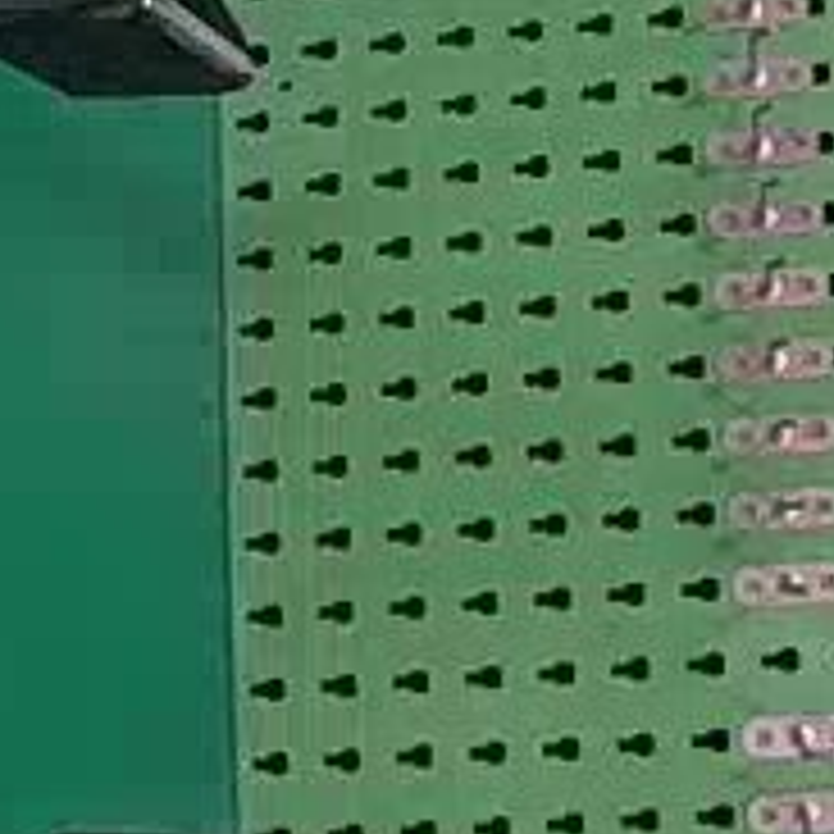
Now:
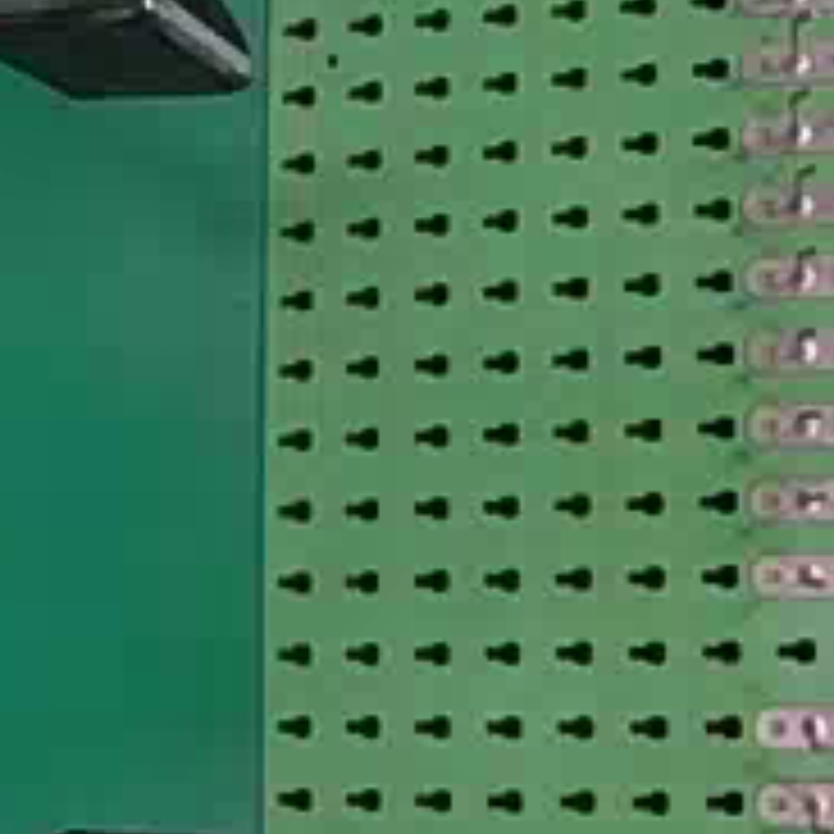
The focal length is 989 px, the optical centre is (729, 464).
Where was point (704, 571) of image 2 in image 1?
[684, 585]
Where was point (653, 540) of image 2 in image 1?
[631, 555]
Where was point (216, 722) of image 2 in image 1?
[190, 762]
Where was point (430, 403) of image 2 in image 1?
[399, 427]
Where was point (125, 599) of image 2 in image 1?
[92, 639]
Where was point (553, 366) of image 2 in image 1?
[524, 386]
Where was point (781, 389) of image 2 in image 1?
[752, 400]
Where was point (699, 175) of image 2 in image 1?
[663, 191]
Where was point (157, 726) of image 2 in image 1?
[129, 770]
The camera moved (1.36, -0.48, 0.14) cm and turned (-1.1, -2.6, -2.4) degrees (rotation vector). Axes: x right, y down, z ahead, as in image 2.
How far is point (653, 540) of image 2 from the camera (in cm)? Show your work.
Same point in image 1: (631, 555)
Lens distortion: small
Without the rotation = (631, 555) rotated by (1.1, 2.6, 2.4) degrees = (673, 532)
Shift in x = 673 - 653 = 20 px
Pixels from centre = 673 - 729 = -56 px
Depth = (focal length × move right - pixels from centre × move ahead) / shift = (989 × 1.36 - (-56) × 0.14) / 20 = (1345.04 - (-7.84)) / 20 = 1352.88 / 20 = 67.6 cm
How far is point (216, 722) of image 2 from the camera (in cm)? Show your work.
Same point in image 1: (190, 762)
Lens distortion: small
Without the rotation = (190, 762) rotated by (1.1, 2.6, 2.4) degrees = (238, 714)
Shift in x = 238 - 216 = 22 px
Pixels from centre = 238 - 729 = -491 px
Depth = (focal length × move right - pixels from centre × move ahead) / shift = (989 × 1.36 - (-491) × 0.14) / 22 = (1345.04 - (-68.74)) / 22 = 1413.78 / 22 = 64.3 cm
